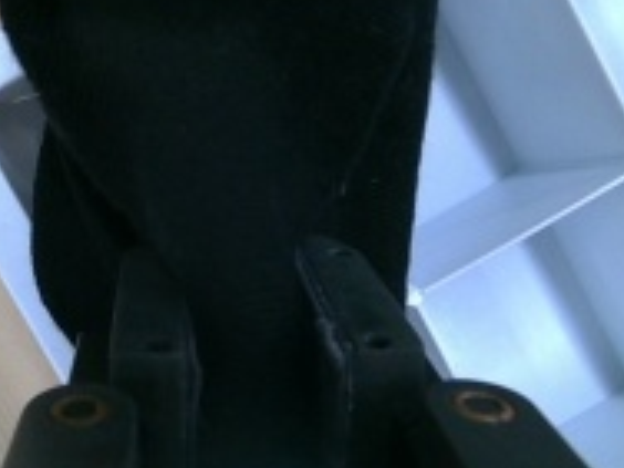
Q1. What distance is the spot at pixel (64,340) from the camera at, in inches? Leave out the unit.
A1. 4

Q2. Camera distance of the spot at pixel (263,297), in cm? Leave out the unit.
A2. 9

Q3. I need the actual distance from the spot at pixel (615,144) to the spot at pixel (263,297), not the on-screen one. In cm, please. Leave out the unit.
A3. 12

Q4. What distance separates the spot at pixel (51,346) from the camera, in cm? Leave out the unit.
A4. 10

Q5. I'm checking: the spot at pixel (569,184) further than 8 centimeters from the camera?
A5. yes

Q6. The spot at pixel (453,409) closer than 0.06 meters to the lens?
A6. no

